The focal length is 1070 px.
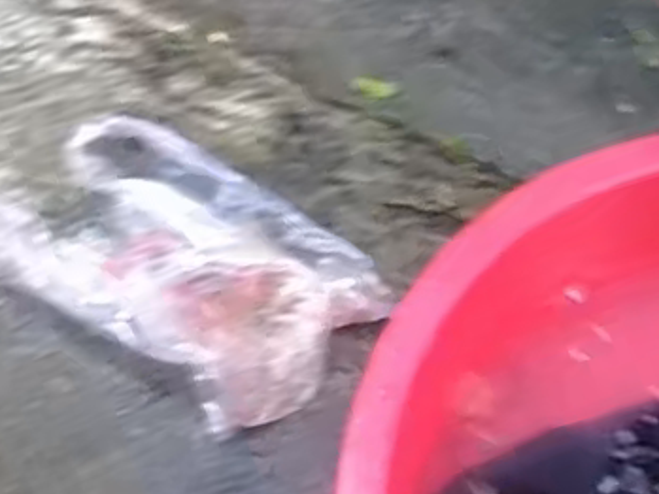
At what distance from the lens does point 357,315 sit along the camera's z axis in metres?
0.94

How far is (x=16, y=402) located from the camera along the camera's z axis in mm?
934

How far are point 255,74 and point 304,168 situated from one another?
147 mm

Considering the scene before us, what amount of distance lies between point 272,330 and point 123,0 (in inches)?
18.97

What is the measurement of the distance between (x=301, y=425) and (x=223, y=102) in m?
0.37

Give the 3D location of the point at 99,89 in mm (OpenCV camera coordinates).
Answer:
(-238, -159, 1128)

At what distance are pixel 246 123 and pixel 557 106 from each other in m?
0.36

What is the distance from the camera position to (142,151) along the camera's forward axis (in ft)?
3.49

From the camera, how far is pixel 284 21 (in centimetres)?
126.5

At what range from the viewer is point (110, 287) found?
0.95 meters

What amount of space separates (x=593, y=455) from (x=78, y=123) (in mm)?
589

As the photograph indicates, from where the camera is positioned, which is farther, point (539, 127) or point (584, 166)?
point (539, 127)

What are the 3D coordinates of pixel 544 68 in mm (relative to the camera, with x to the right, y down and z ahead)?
(244, -197, 1243)

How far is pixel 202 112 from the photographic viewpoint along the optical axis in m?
1.11

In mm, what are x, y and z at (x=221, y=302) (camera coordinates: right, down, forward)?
(-98, 53, 974)

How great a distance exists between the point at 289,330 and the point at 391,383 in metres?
0.22

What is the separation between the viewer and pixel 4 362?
0.95 m

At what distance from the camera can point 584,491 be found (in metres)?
0.83

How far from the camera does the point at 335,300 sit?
3.103 ft

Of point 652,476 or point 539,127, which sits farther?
point 539,127
